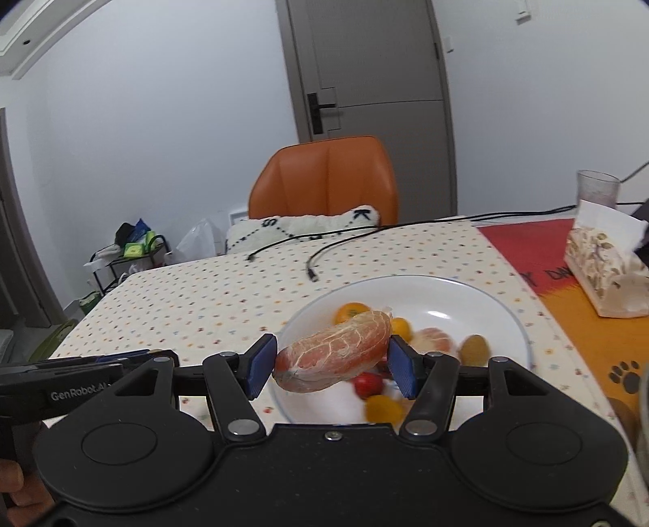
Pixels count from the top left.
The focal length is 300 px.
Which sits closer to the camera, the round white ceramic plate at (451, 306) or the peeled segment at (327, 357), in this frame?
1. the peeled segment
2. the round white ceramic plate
1
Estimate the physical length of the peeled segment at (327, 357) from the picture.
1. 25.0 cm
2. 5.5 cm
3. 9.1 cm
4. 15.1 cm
2
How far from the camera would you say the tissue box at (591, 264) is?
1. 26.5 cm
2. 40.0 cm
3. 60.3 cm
1
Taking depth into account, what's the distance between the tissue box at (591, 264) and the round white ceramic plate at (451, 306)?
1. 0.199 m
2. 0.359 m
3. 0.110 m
1
